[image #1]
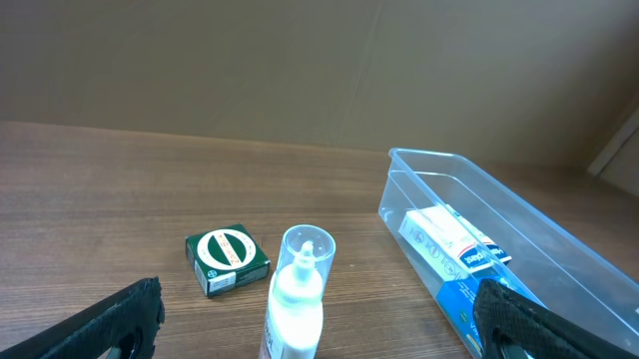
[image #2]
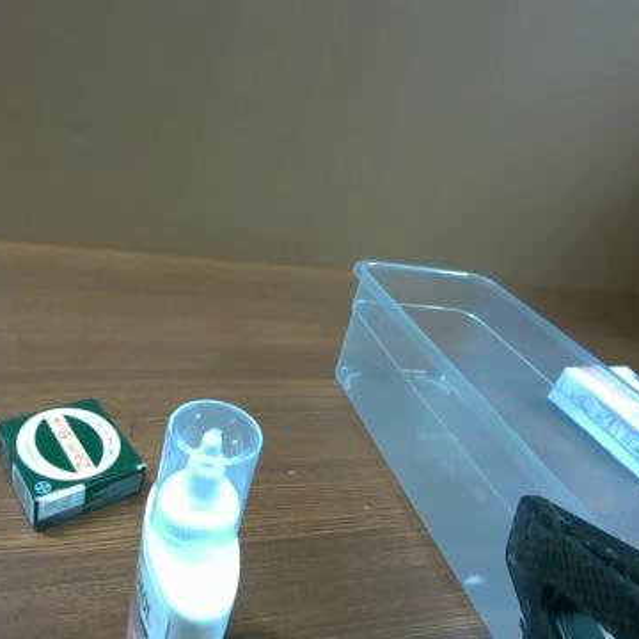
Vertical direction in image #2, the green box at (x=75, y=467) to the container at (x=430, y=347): up.
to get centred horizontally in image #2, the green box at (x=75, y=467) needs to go right.
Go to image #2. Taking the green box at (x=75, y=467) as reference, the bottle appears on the right side in the photo.
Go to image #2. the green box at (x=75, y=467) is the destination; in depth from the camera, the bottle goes farther
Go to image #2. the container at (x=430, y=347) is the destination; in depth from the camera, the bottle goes farther
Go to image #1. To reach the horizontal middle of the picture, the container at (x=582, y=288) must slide left.
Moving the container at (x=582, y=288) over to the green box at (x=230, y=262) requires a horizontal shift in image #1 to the left.
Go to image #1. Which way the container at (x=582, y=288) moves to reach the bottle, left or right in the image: left.
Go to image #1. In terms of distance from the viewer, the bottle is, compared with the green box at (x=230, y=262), closer.
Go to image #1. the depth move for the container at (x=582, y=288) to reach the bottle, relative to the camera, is closer
